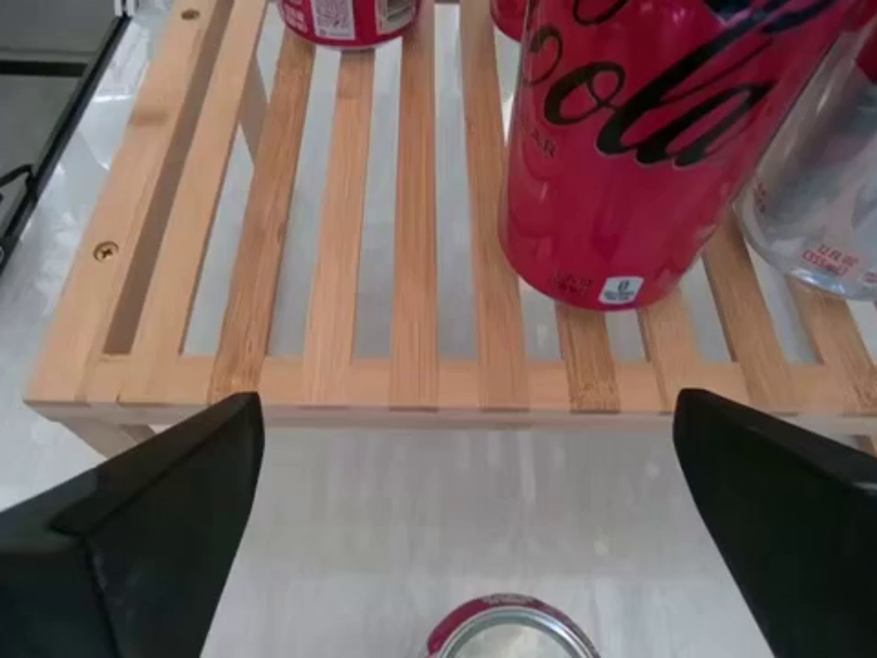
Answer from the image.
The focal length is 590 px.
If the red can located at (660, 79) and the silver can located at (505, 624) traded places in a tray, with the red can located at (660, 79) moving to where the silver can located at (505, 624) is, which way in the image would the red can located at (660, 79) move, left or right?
left
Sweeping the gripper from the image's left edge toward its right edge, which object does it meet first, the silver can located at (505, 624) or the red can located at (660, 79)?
the silver can
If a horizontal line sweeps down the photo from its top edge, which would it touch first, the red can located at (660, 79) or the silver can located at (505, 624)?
the red can
